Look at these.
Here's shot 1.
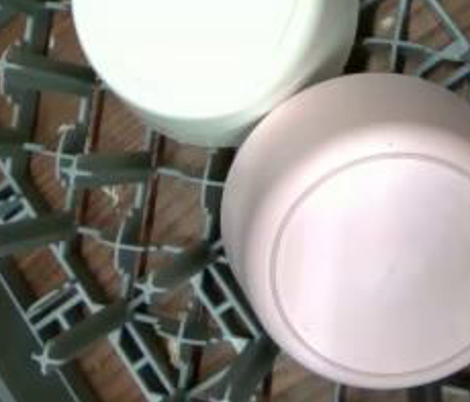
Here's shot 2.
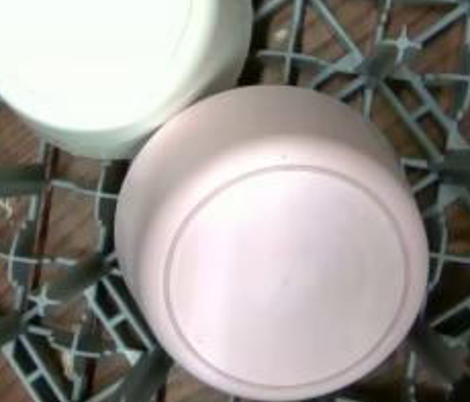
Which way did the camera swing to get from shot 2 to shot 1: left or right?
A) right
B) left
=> B
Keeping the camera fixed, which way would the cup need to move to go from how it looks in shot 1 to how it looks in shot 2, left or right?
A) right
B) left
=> B
